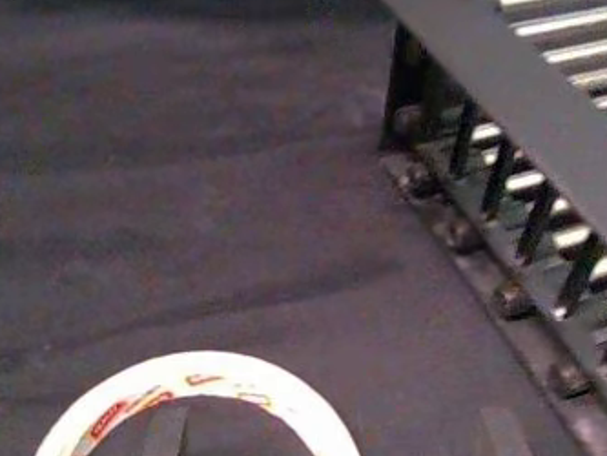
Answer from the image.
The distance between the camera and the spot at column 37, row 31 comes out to 37.8cm.
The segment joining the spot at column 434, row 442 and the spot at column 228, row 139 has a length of 16.2cm.
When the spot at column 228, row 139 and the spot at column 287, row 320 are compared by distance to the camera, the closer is the spot at column 287, row 320.
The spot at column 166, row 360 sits 22.6cm from the camera.
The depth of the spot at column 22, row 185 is 29.4cm.
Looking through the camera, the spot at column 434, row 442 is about 21.9cm away.
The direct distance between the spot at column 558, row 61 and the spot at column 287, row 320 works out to 15.9cm.
